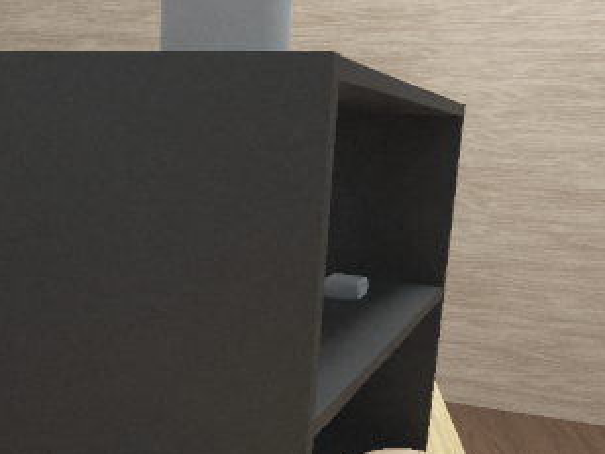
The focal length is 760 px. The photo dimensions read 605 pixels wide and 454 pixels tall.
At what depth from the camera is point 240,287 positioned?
371 millimetres

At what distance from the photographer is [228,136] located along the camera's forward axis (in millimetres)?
366

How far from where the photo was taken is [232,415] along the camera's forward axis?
1.243 feet

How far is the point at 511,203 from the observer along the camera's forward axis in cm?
289.9

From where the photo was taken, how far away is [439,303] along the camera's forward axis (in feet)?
2.524

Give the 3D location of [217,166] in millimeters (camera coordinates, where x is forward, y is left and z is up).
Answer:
(369, 41, 29)

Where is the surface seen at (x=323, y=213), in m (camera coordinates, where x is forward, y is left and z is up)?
(0.354, -0.009, 0.006)

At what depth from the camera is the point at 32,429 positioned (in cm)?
42.2

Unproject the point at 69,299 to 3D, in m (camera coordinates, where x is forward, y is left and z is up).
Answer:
(0.405, 0.127, -0.039)

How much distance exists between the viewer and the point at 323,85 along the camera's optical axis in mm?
349

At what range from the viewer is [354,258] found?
79.3 centimetres

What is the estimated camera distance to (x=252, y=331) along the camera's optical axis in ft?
1.217
